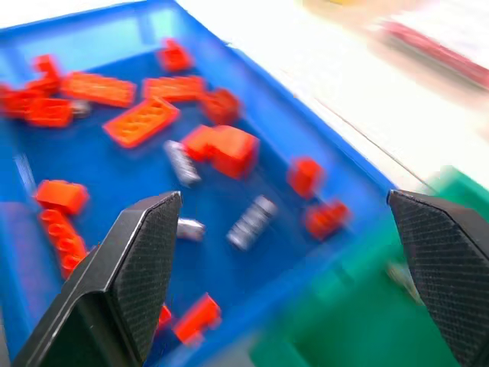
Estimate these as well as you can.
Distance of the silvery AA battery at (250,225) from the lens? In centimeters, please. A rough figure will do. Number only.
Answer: 23
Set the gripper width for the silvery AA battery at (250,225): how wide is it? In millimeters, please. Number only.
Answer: 20
